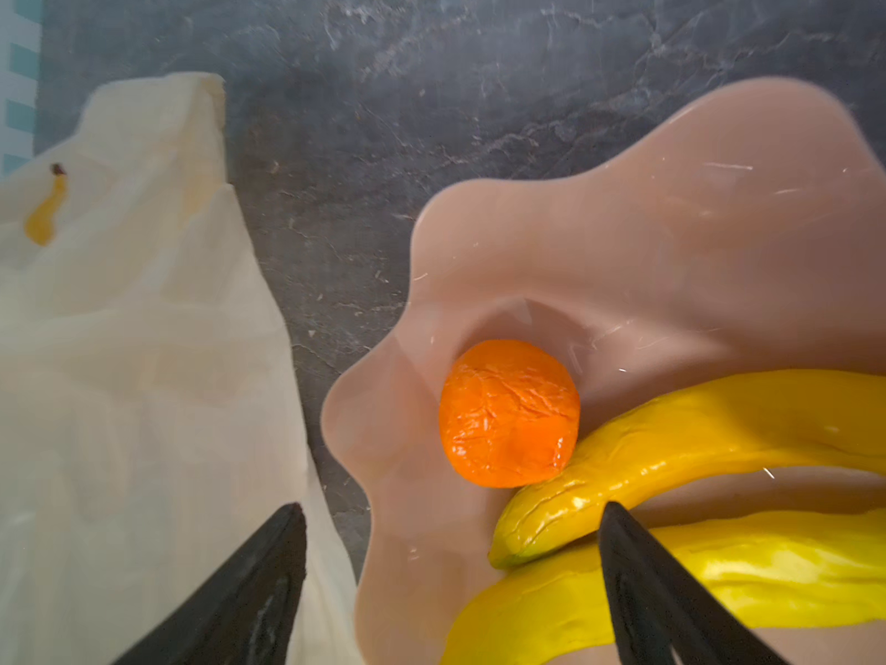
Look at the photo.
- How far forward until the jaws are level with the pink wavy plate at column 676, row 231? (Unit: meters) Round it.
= 0.06
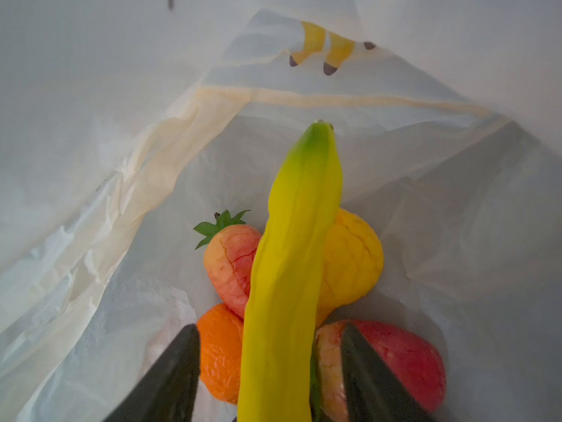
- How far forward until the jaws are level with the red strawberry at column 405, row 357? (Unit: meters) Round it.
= 0.02
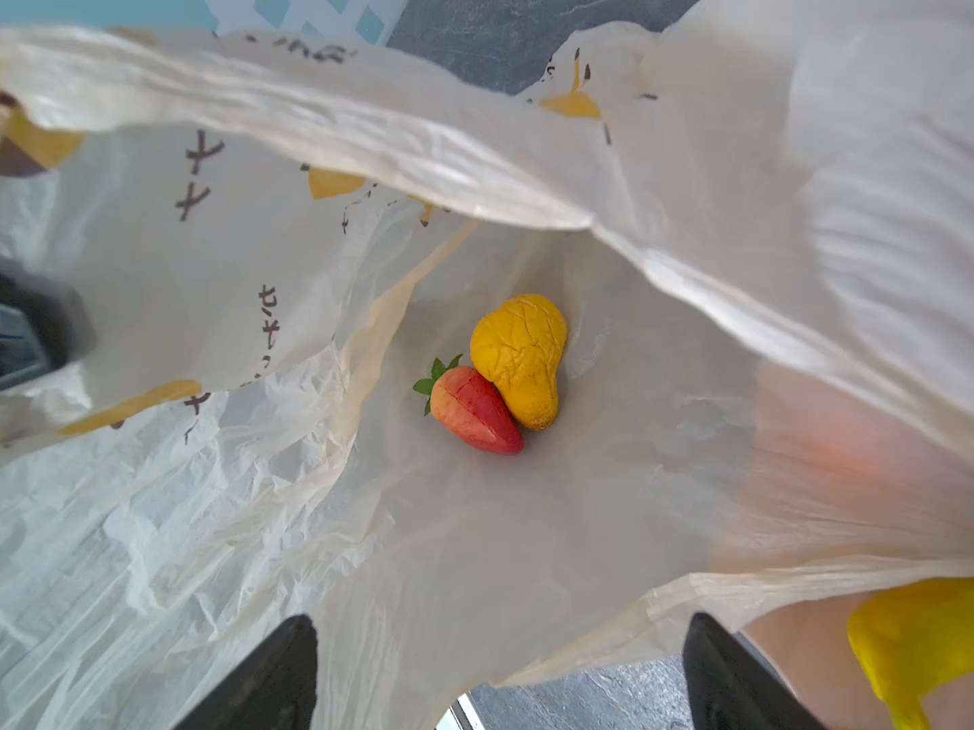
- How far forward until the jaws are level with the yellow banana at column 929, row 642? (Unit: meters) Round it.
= 0.05
